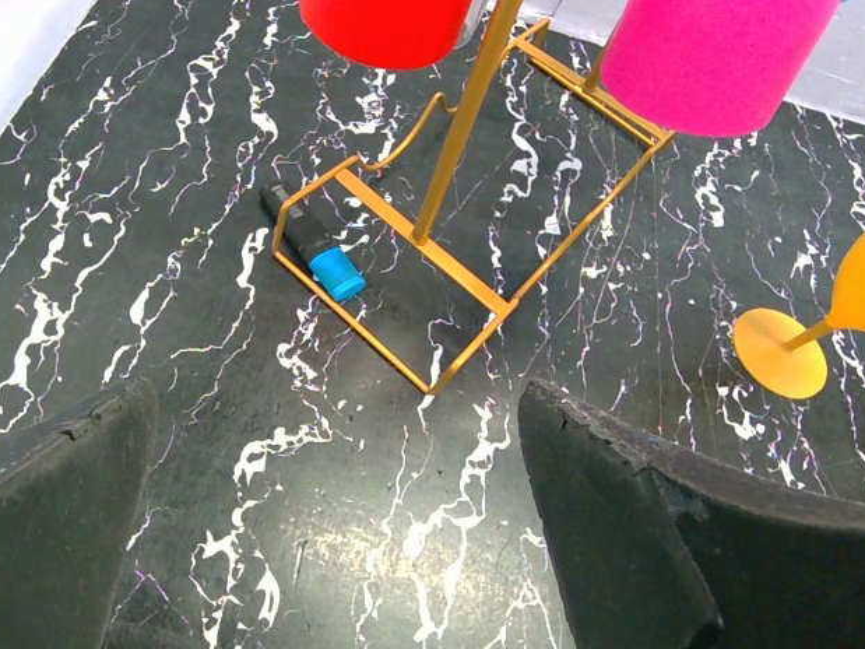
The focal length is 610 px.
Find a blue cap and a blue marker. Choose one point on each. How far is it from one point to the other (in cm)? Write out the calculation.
Blue cap: at (337, 274), depth: about 41.0 cm
Blue marker: at (309, 239), depth: about 42.0 cm
Gap across the image: about 3.2 cm
Depth gap = 42.0 - 41.0 = 1.0 cm
Straight-line distance = sqrt(gap across the image^2 + depth gap^2) = sqrt(3.2^2 + 1.0^2) = 3.4 cm
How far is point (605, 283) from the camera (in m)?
0.462
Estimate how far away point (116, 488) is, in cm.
12.4
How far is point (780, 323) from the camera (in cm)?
46.6
